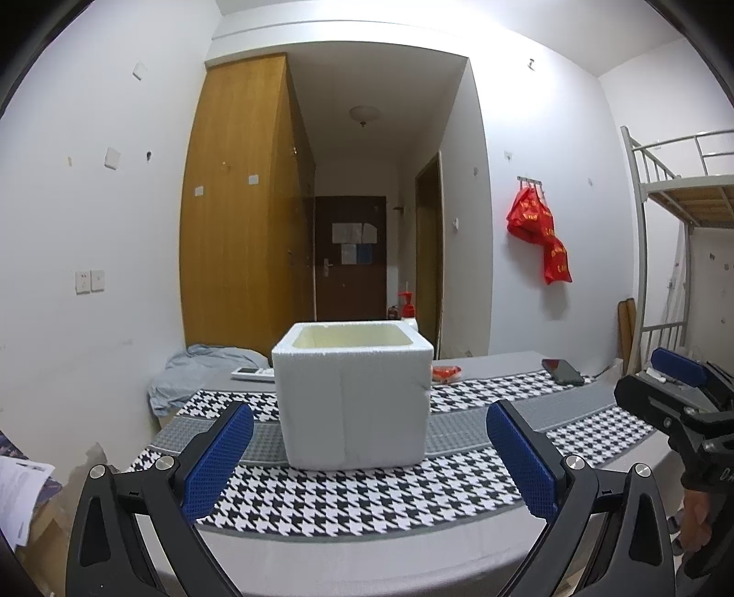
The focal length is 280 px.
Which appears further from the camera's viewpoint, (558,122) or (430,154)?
(430,154)

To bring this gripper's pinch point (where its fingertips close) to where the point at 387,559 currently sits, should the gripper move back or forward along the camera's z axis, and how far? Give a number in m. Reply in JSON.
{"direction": "forward", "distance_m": 0.057}

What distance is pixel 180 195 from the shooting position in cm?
131.2

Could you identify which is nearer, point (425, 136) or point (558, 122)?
point (558, 122)

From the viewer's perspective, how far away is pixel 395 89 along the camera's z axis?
70.73 inches

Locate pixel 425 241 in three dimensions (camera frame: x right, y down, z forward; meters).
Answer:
(0.609, -0.837, 2.918)

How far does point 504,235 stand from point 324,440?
1562 millimetres

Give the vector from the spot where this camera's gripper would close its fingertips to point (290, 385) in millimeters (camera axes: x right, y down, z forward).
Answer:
(-86, 37, 164)

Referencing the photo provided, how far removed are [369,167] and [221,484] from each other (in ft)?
14.308

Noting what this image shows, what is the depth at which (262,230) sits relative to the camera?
1.437m

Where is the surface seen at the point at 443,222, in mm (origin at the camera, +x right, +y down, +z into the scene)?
(622, -810, 2205)

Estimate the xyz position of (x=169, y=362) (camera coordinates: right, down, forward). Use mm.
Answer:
(-1114, 236, 1283)

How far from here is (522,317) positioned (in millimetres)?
1558

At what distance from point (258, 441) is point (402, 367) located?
0.257m

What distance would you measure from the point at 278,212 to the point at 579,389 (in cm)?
180.9

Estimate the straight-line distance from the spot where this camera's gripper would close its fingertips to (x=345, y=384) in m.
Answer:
0.175

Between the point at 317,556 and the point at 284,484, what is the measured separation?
11.7cm

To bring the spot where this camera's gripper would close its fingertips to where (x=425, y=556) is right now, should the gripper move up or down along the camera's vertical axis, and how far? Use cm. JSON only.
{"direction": "down", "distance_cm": 18.2}

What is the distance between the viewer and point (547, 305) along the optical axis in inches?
61.51

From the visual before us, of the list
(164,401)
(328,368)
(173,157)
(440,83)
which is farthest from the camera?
(440,83)

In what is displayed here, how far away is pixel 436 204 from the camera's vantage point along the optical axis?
2515 millimetres

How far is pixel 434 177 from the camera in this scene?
2.412m

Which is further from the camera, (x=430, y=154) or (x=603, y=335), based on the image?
(x=430, y=154)

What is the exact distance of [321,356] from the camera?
0.959 feet

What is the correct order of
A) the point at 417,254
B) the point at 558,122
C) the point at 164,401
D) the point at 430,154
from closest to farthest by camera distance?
the point at 164,401, the point at 558,122, the point at 430,154, the point at 417,254

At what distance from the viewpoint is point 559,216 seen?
1.471 m

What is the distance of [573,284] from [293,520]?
2037mm
